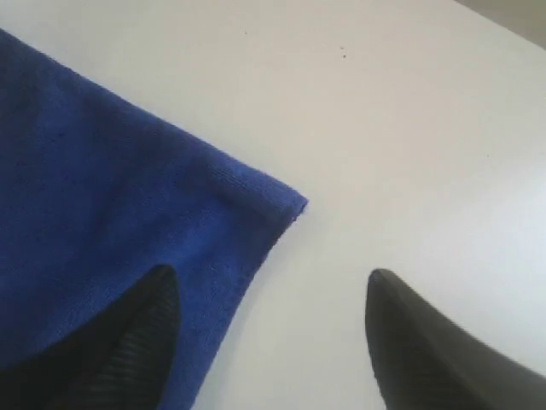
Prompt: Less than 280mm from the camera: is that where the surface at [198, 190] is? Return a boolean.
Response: True

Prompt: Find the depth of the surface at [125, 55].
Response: Estimated at 238mm.

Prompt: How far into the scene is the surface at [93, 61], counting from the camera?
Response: The surface at [93, 61] sits about 233mm away.

